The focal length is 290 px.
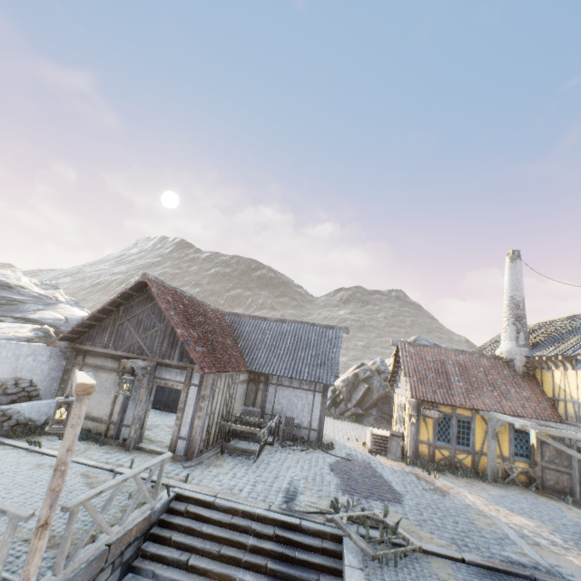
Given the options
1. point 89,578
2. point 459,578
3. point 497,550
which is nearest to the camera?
point 89,578

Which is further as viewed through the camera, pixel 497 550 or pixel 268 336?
pixel 268 336

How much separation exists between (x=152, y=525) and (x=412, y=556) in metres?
6.05

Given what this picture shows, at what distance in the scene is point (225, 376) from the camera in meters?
11.8

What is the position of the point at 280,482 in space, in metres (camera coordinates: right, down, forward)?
(-0.30, 6.13, 9.28)

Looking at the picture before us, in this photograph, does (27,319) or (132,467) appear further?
(27,319)

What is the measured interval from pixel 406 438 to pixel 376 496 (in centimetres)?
594

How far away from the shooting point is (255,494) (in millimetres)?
8242

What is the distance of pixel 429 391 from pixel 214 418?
10.3 metres

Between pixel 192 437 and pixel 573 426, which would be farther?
pixel 573 426

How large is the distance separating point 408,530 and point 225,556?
15.4ft

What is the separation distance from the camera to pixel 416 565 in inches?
248

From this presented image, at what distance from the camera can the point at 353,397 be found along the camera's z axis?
76.4 ft

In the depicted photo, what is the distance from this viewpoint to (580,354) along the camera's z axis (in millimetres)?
11891

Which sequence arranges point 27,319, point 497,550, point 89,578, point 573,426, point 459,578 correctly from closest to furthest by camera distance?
point 89,578 < point 459,578 < point 497,550 < point 573,426 < point 27,319

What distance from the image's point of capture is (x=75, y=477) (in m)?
7.56

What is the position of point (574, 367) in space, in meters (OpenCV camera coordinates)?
(12.50, 3.38, 12.80)

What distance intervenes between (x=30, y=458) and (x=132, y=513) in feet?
13.9

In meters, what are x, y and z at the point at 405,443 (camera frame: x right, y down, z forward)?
(5.75, 7.66, 14.55)

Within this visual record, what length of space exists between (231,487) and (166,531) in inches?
77.6

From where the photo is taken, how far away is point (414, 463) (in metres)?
13.4

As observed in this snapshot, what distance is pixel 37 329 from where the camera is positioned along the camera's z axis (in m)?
14.4

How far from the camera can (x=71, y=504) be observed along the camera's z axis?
4.43 m
